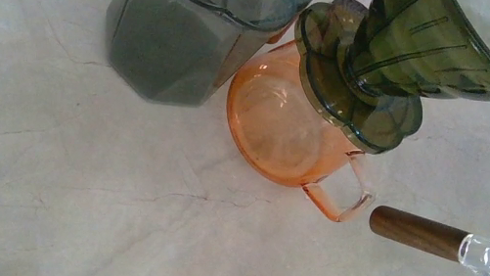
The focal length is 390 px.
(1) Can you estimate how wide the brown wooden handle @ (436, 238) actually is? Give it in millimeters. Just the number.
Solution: 21
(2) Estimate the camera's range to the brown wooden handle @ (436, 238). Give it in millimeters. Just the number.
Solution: 242
